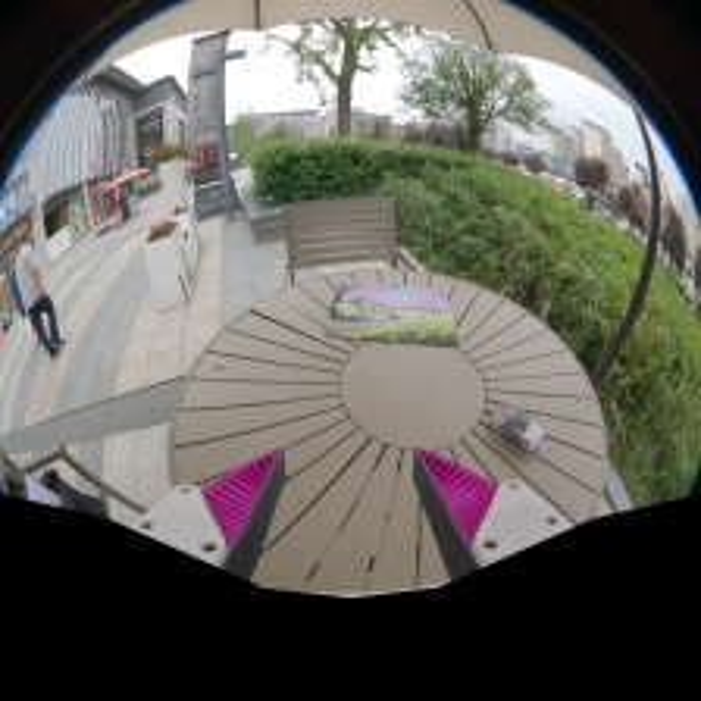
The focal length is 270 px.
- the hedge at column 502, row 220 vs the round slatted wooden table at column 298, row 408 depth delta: 133.6 cm
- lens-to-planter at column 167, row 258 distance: 189.6 cm
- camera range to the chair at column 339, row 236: 113.9 cm
